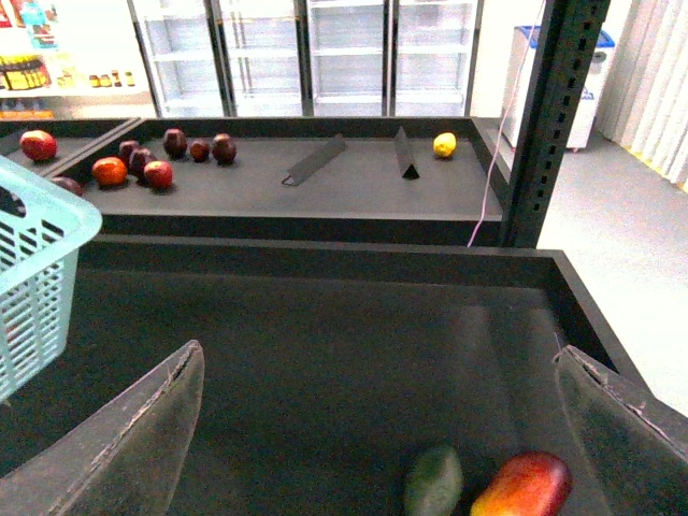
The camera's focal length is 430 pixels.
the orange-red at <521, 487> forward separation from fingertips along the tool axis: 176 millimeters
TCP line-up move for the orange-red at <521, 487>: right by 168 millimeters, down by 332 millimeters
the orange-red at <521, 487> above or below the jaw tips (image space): below
